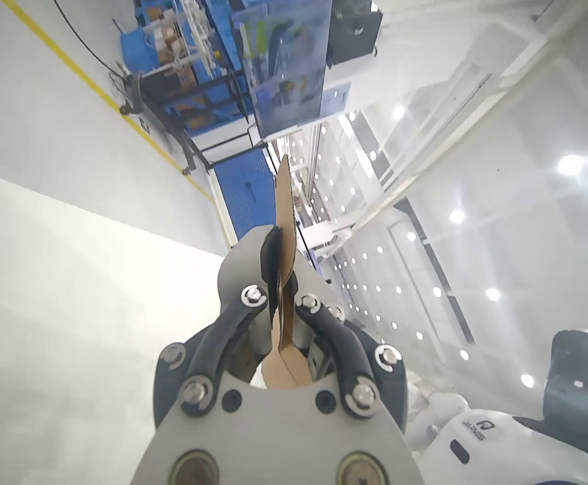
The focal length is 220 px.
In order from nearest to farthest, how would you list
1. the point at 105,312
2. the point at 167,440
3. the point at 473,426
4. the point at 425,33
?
the point at 167,440, the point at 105,312, the point at 473,426, the point at 425,33

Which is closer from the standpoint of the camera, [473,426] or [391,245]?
[473,426]

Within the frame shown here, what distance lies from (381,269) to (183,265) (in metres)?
7.325

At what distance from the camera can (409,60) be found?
3044 mm

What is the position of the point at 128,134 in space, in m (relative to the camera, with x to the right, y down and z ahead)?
(-1.196, -0.884, 1.663)

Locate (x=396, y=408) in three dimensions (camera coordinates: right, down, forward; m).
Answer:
(0.032, 0.045, 0.059)

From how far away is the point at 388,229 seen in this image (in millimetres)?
6105

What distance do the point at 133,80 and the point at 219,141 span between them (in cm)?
161.5

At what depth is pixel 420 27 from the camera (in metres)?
2.744

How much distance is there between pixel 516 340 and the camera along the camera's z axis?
3799 millimetres

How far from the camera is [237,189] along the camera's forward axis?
3817 millimetres

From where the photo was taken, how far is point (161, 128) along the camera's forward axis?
2385 mm

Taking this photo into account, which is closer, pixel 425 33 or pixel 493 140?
pixel 425 33

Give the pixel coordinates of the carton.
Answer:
(285,217)

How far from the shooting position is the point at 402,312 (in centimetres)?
665.3

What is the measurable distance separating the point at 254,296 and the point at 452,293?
21.143 ft

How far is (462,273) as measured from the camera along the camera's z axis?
4.614m

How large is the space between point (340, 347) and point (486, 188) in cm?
516.1
